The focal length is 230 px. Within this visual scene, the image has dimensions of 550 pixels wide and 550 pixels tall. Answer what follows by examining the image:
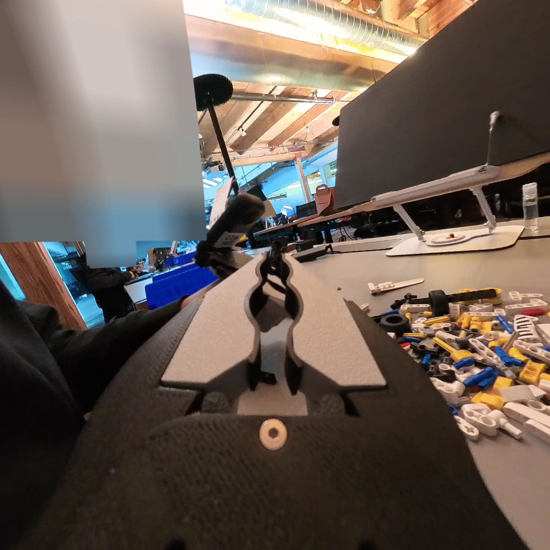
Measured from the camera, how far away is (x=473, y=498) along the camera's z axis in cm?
4.4

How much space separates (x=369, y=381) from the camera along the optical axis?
6.4 centimetres

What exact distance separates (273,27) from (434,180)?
3234 millimetres

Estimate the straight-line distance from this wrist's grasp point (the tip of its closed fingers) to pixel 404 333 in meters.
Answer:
0.19

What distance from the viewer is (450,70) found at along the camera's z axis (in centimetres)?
42.1

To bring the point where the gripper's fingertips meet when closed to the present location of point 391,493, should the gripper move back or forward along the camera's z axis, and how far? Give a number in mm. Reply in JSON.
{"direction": "back", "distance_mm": 111}

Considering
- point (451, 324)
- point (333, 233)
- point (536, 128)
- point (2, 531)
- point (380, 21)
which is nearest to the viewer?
point (2, 531)

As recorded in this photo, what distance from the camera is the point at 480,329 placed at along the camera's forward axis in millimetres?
225

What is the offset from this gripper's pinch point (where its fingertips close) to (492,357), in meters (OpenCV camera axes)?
(0.180, 0.082, 0.038)

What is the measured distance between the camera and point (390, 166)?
0.51m

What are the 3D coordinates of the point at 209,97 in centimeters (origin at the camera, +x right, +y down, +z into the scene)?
(-49.1, -133.8, 174.0)

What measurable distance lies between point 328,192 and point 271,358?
7.919 ft

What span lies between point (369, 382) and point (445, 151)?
1.719 ft

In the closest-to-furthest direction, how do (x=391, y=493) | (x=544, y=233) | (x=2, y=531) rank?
(x=391, y=493), (x=2, y=531), (x=544, y=233)

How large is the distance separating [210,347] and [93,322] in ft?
15.73

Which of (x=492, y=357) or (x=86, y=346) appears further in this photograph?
(x=86, y=346)

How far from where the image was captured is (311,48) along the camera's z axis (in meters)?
3.15

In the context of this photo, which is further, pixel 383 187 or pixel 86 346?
pixel 383 187

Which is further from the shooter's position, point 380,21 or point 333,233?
point 333,233

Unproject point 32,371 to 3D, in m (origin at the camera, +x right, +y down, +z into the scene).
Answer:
(-0.216, 0.086, 0.206)

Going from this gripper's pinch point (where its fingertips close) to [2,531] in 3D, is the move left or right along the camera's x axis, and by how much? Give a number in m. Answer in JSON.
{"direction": "left", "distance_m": 0.175}

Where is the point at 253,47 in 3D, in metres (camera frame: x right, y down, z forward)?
(-0.245, -2.614, 2.650)

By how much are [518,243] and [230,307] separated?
1.800ft

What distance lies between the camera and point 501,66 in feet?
1.19

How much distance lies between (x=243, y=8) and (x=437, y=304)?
9.658ft

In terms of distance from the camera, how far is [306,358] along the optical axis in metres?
0.07

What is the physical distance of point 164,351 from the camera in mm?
72
